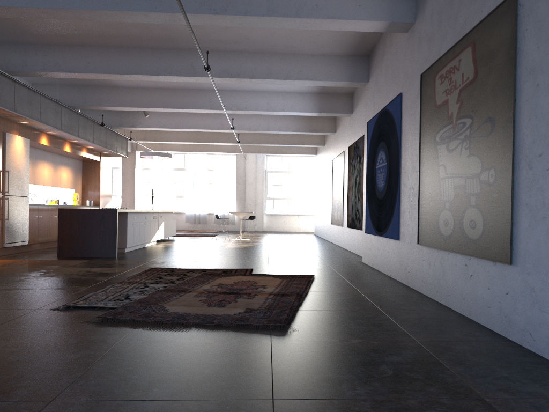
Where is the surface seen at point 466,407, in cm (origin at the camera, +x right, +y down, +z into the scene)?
(85, 95, 236)

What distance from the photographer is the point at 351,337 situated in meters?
3.67

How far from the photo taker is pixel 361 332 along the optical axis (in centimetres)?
383

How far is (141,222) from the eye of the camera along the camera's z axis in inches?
462

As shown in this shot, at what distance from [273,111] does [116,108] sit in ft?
12.8

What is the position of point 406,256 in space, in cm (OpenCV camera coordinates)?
(152, 54, 646)

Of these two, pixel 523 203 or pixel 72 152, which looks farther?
pixel 72 152

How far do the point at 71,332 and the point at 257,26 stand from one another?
4.59 meters

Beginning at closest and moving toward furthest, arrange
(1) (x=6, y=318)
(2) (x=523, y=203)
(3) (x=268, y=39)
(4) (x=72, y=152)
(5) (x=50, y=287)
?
(2) (x=523, y=203), (1) (x=6, y=318), (5) (x=50, y=287), (3) (x=268, y=39), (4) (x=72, y=152)

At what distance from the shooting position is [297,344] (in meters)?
3.46

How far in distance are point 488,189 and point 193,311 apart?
9.27ft

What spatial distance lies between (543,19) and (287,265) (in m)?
6.03

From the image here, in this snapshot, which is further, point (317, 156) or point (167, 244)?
point (317, 156)

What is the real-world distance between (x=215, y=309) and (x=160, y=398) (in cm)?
204

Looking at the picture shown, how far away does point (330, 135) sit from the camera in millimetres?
16191

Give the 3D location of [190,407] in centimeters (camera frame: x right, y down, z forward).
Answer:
(-50, 93, 231)

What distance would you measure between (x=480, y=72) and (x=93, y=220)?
775 cm

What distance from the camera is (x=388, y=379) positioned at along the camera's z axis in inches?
108

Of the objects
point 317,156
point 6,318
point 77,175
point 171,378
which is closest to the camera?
point 171,378

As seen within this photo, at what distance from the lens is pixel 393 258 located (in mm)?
7106

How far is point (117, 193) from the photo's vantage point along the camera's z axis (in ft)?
75.4

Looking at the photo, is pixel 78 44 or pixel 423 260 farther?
pixel 78 44

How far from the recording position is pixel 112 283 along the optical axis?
614 cm
